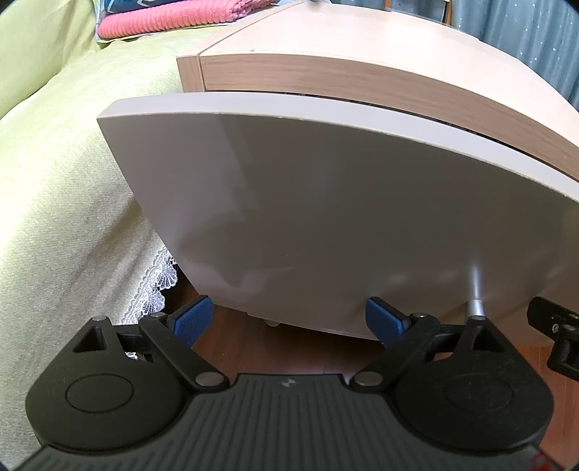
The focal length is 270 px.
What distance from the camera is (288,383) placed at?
0.199 ft

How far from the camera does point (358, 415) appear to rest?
4.8 centimetres

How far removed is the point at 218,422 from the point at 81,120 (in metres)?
0.40

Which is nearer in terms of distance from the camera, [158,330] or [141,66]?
[158,330]

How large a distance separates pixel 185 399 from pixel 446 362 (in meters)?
0.07

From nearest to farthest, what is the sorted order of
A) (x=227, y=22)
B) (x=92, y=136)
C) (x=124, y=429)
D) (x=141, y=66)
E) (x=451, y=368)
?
1. (x=124, y=429)
2. (x=451, y=368)
3. (x=92, y=136)
4. (x=141, y=66)
5. (x=227, y=22)

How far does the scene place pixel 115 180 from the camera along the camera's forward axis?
0.921ft

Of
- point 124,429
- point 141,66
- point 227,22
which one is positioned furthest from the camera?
point 227,22

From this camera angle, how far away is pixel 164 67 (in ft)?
1.18

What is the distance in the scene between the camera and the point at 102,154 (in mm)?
262

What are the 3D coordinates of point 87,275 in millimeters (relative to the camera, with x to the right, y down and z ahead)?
(-233, 45, 249)

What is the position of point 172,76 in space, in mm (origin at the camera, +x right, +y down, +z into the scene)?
(-190, -261, 359)

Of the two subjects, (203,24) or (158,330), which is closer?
(158,330)

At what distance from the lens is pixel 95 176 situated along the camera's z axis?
0.830ft

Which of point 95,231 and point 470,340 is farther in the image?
point 95,231

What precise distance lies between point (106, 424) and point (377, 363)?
71mm

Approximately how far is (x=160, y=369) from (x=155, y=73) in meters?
0.45

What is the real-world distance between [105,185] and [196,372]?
0.30m

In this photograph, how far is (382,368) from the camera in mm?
65

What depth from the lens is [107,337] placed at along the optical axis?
0.245 ft

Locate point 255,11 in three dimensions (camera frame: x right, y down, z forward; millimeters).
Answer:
(-118, -789, 705)

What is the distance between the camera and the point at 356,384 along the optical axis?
0.194ft

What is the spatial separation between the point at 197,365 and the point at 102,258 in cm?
28.6
